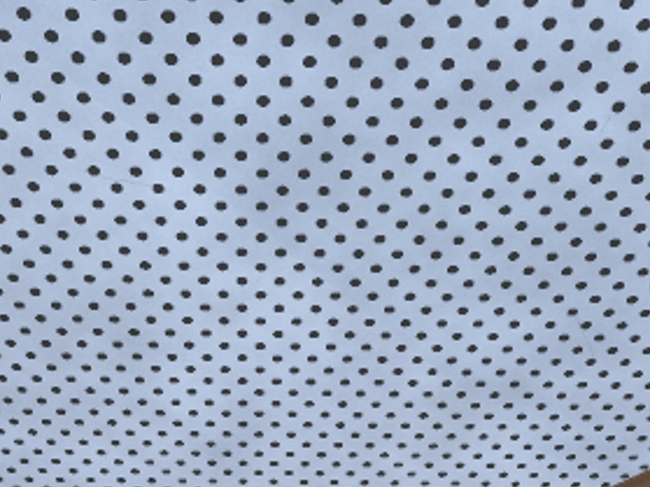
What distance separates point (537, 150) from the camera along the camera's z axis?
0.375m

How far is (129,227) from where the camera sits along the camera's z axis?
15.40 inches

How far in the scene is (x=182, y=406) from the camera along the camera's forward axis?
46.3 centimetres

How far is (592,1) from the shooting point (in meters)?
0.338

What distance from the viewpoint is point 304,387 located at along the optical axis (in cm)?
45.7

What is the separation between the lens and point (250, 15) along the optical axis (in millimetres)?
336

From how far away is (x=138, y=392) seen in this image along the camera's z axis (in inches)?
17.93

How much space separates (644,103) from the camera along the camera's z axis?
1.195 feet

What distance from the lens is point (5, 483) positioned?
498 mm
